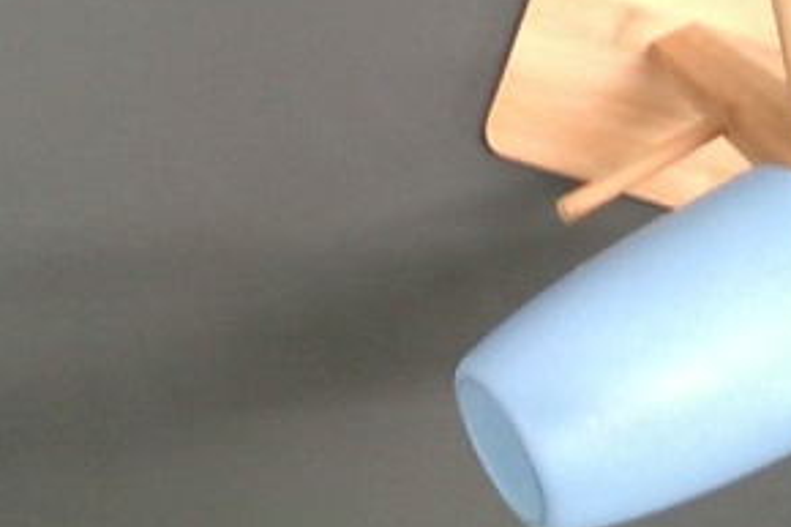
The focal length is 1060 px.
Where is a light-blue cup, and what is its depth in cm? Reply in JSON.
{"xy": [743, 329], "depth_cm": 26.4}
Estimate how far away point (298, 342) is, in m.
0.621
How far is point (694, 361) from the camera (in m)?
0.264
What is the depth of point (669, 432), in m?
0.263
